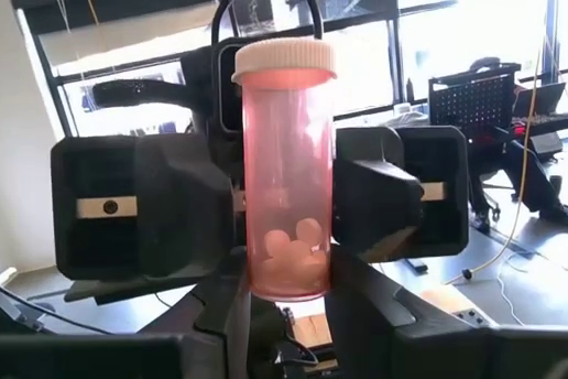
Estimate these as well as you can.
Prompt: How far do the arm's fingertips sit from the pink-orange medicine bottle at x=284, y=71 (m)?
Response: 0.054m.

